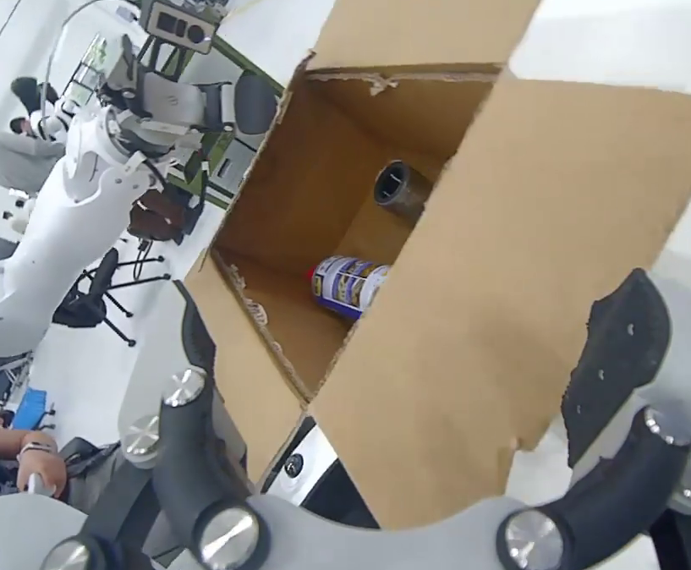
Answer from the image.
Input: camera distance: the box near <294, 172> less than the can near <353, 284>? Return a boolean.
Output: false
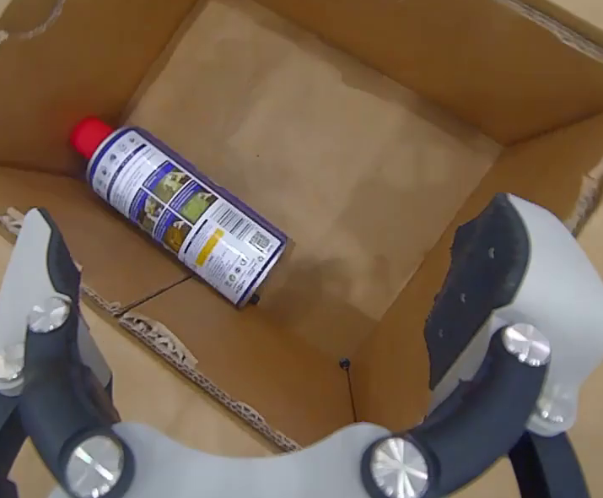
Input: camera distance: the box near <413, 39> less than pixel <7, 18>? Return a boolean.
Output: false
